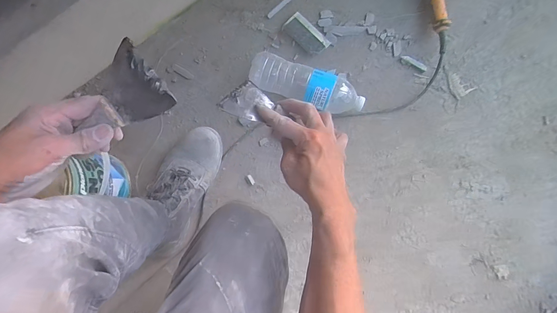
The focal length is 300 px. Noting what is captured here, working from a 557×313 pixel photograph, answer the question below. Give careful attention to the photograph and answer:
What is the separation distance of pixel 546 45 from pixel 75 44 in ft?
3.324

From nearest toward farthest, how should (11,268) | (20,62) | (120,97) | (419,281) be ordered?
1. (11,268)
2. (120,97)
3. (20,62)
4. (419,281)

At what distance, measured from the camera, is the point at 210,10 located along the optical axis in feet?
2.391

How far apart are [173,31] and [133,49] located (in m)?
0.502

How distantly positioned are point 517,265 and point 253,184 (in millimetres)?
595

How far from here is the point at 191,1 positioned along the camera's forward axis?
0.707 m

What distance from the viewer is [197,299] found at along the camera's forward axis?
374 millimetres

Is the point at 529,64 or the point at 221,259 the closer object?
the point at 221,259

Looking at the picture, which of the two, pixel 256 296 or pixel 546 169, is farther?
pixel 546 169

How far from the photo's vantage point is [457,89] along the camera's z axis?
27.19 inches

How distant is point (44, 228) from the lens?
0.212 meters

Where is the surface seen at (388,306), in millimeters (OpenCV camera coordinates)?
(235, 319, 637)

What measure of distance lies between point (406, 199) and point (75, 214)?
2.010 ft

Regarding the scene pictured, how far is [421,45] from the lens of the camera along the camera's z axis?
710 mm

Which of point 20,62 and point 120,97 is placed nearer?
point 120,97

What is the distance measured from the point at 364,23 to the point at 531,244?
24.02 inches

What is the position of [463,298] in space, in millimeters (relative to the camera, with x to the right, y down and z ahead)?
(396, 306, 643)

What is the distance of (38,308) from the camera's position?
0.612ft

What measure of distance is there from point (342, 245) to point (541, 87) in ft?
2.259

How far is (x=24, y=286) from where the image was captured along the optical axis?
0.182m

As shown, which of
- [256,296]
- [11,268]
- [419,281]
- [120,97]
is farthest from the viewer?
[419,281]

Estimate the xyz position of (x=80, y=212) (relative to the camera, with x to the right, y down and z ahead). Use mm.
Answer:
(-174, 49, 263)

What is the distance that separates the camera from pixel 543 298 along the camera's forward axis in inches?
25.05
